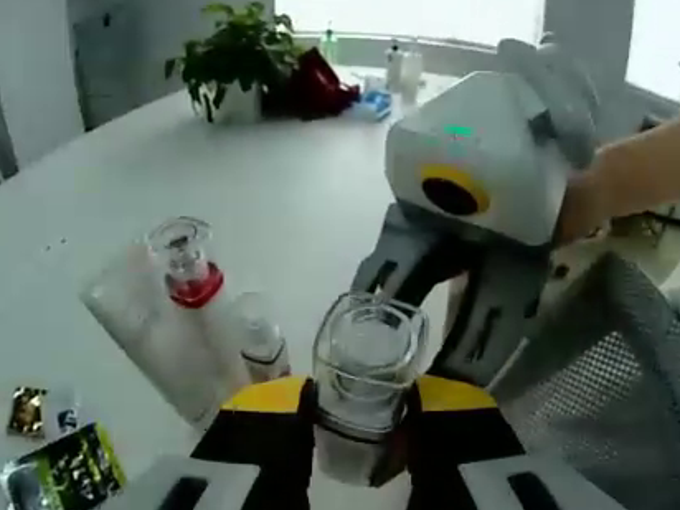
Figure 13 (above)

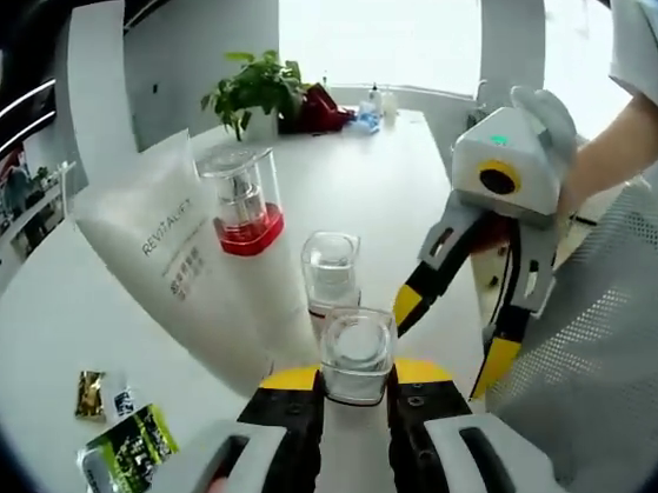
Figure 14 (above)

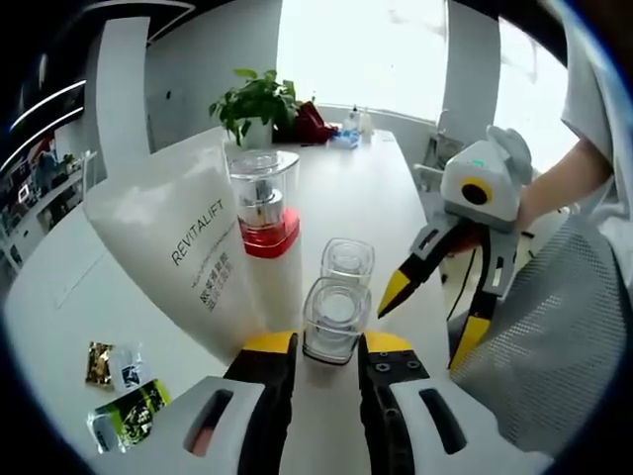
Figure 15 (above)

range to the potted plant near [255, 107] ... 0.643 m
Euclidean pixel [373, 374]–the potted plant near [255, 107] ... 0.828 m
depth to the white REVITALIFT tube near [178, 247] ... 0.052 m
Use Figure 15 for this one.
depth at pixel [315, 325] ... 0.091 m
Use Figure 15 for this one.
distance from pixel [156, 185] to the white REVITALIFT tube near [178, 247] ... 0.020 m
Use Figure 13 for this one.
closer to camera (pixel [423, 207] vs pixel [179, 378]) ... pixel [423, 207]
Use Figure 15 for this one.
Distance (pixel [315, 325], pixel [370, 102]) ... 2.307 m
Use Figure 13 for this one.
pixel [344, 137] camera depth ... 0.791 m
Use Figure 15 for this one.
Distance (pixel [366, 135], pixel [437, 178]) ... 0.774 m
